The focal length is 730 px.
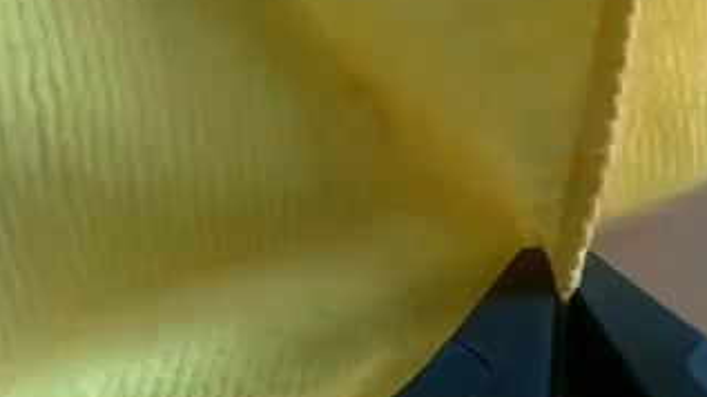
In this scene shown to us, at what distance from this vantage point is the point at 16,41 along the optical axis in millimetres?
107

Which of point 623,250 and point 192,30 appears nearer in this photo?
point 192,30

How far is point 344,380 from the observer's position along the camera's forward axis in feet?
0.432

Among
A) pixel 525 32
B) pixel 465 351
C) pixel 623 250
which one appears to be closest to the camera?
pixel 465 351

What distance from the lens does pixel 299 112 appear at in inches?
4.67

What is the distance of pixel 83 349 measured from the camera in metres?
0.124

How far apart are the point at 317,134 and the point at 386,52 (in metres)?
0.018

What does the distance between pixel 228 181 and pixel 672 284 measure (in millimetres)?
90

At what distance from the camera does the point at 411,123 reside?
4.67 inches

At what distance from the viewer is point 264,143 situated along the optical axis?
11.9cm

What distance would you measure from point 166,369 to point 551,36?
82 millimetres

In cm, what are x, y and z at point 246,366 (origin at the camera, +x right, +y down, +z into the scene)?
(-1.7, 2.8, 12.8)

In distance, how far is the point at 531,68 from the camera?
0.367ft

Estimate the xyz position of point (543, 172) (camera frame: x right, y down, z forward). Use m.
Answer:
(0.030, -0.004, 0.113)

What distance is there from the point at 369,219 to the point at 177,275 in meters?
0.032

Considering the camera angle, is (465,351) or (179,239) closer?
(465,351)

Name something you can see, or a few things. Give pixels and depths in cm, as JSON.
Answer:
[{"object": "hem", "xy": [625, 18], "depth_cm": 10.9}]

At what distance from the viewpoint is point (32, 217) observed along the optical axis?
116 millimetres
